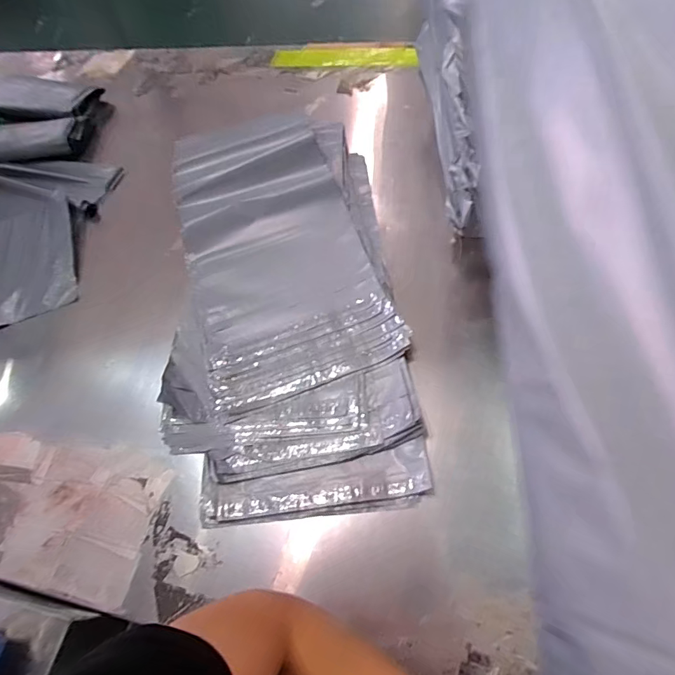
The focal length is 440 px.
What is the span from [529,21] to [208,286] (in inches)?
24.61

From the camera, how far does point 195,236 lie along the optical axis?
82.3 cm

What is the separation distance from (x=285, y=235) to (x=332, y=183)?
17.6cm

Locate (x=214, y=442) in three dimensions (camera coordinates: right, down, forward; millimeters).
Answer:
(-181, 155, 650)

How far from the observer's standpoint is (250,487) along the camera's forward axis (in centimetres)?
63.2

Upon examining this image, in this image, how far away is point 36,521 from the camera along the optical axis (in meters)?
0.62

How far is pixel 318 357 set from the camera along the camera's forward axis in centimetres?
71.2

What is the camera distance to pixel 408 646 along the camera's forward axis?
21.19 inches

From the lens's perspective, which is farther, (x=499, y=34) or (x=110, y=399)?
(x=110, y=399)

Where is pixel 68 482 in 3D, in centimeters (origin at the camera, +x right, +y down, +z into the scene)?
(-38.4, 20.6, 63.0)

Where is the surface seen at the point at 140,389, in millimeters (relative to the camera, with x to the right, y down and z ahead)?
(-320, 84, 715)

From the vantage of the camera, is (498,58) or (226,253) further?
(226,253)

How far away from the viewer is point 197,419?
67.1 cm

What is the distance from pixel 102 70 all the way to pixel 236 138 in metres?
0.57

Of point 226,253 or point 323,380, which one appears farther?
point 226,253

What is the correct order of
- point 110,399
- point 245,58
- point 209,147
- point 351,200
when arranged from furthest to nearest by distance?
1. point 245,58
2. point 209,147
3. point 351,200
4. point 110,399

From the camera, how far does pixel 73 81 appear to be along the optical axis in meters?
1.43

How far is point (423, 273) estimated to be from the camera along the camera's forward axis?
76.2cm

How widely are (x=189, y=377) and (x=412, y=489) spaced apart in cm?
37.1

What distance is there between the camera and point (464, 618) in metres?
0.55

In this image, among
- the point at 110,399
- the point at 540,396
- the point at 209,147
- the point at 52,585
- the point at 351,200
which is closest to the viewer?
the point at 540,396

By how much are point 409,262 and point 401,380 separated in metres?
0.24

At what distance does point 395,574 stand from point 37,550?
1.609 feet
